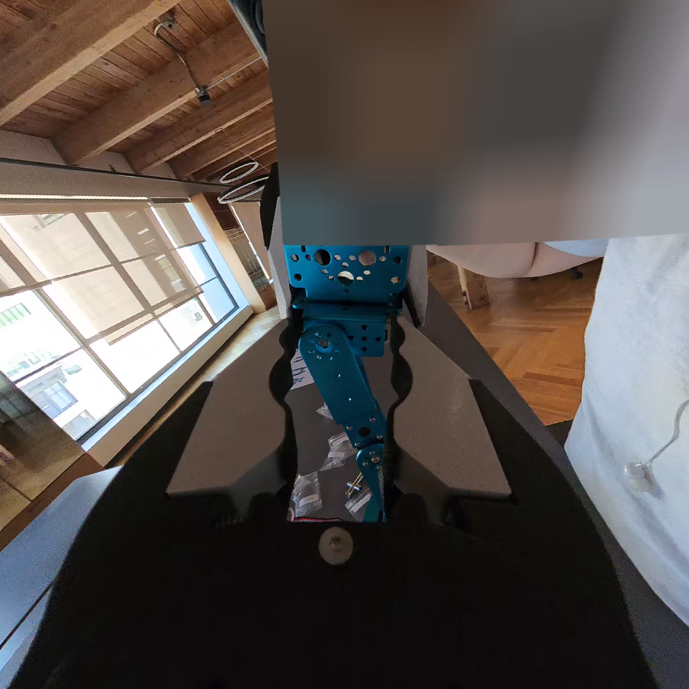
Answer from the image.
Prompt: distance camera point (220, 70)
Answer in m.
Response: About 3.189 metres from the camera.

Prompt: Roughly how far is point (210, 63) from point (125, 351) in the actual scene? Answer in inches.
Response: Just about 142.0 inches.

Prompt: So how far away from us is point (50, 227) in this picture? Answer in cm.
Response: 350.5 centimetres, roughly.

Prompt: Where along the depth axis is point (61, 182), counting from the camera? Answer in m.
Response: About 3.449 metres.

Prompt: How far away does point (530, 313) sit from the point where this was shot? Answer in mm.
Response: 2570 millimetres from the camera.

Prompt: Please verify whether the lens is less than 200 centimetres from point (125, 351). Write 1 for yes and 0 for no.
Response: 0

